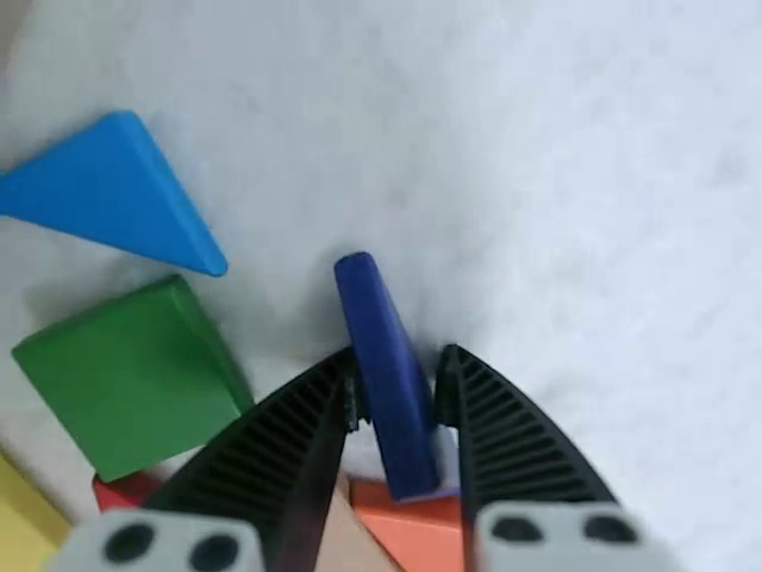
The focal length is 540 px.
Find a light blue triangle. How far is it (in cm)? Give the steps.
Position in the image: (113, 194)
Endpoints: (107, 245), (142, 122)
Apparent size = √((142 − 107)² + (245 − 122)²) = 128 px
Actual size ≈ 2.3 cm
Distance from the camera = focal length × actual size ÷ apparent size = 540 × 2.3 ÷ 128 = 9.7 cm
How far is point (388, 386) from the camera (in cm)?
10.6
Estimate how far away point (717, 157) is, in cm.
11.1
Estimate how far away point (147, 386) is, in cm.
10.9
